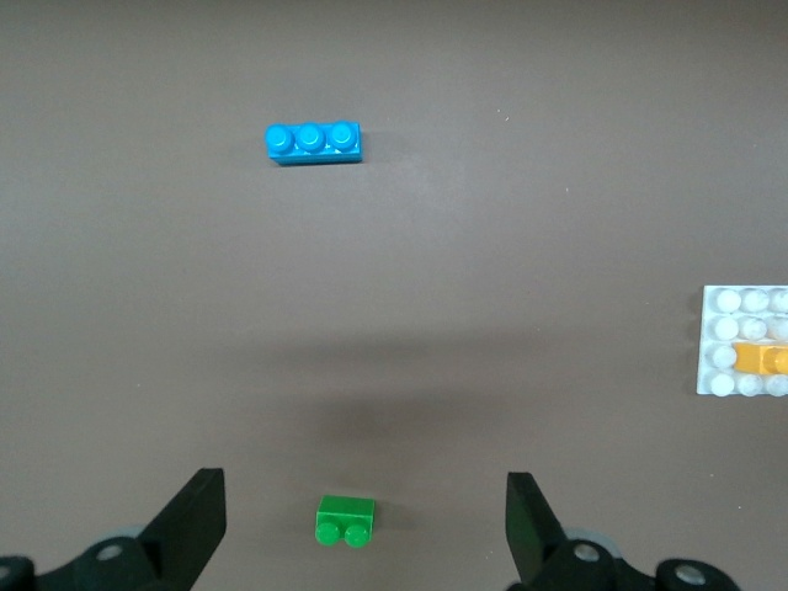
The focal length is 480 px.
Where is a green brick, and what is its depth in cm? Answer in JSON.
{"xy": [346, 521], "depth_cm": 53.4}
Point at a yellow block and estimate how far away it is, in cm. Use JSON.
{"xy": [765, 360], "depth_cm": 52.2}
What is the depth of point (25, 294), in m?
0.536
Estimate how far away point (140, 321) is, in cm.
53.9
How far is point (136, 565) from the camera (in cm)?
10.2
